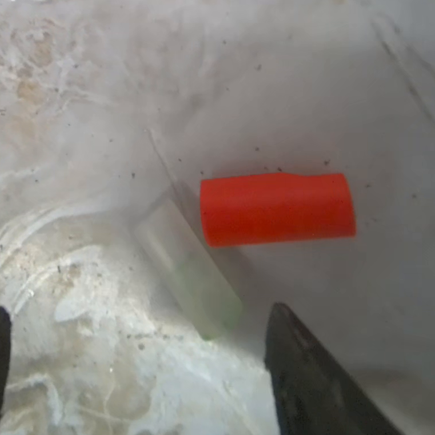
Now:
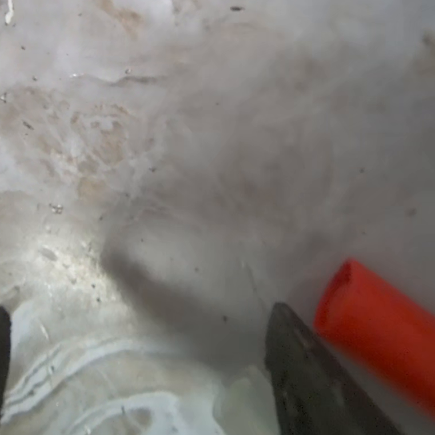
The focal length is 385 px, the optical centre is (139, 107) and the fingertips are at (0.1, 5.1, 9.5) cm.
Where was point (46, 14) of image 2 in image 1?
out of view
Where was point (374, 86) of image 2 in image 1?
out of view
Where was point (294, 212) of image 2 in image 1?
[179, 82]
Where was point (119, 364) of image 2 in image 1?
[54, 231]
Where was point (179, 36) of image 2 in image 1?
out of view
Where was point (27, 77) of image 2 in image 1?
out of view
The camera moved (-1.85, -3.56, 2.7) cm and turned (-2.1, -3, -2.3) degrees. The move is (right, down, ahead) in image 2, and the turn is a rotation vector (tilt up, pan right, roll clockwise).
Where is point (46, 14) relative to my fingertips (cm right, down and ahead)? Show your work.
Same point in image 1: out of view, so can't triangulate
Estimated depth ≈ 12.2 cm
Right of the camera ≈ -2.9 cm
Down from the camera ≈ -2.8 cm
From the fingertips = (right, down, depth) − fingertips = (-2.9, -2.8, 12.2) − (0.1, 5.1, 9.5) = (-3.0, -7.9, 2.7) cm
If I closed now, would that point be between the fingertips? no
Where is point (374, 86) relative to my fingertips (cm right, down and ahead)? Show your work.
Same point in image 1: out of view, so can't triangulate
Estimated depth ≈ 8.8 cm
Right of the camera = (x − centre x) × depth / focal length = (374 − 139) × 8.8 / 385 = 5.4 cm
Down from the camera = (y − centre y) × depth / focal length = (86 − 107) × 8.8 / 385 = -0.5 cm
From the fingertips = (right, down, depth) − fingertips = (5.4, -0.5, 8.8) − (0.1, 5.1, 9.5) = (5.3, -5.6, -0.7) cm
If I closed now, would that point be between the fingertips? no
